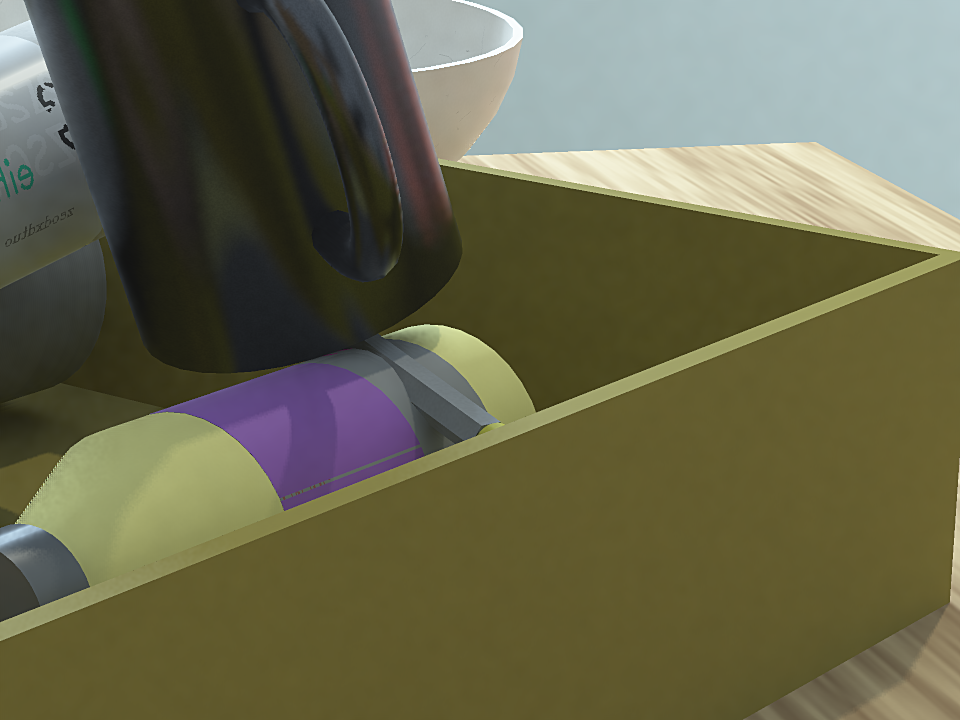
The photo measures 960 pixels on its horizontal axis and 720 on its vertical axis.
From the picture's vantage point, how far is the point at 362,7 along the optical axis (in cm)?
66.3

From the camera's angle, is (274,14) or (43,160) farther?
(43,160)

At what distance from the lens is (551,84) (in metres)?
4.322

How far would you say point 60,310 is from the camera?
782 mm

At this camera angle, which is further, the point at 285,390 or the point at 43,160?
the point at 43,160

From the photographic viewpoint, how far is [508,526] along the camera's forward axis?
56.4 centimetres

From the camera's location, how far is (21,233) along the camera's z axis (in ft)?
2.323

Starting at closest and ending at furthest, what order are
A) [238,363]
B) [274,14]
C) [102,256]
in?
1. [274,14]
2. [238,363]
3. [102,256]

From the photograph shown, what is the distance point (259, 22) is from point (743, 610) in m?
0.144

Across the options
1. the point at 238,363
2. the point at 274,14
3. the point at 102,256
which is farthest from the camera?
the point at 102,256

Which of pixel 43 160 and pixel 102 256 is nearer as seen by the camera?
pixel 43 160

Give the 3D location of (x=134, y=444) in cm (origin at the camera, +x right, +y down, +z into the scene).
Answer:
(-6.3, 1.6, 62.5)

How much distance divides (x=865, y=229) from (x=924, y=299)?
0.359 metres

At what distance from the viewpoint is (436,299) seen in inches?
30.16

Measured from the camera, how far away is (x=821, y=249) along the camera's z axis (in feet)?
2.314

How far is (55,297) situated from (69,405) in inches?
1.90

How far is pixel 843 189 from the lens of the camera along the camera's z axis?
1.085m

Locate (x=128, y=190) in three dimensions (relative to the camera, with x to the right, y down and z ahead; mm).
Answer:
(-69, -33, 669)

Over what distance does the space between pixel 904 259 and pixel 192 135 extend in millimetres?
149

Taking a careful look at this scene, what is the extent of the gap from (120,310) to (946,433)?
22.4cm

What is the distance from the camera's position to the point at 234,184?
0.659 meters

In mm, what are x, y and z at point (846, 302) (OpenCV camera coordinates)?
(70, -11, 650)

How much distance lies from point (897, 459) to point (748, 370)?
69 millimetres
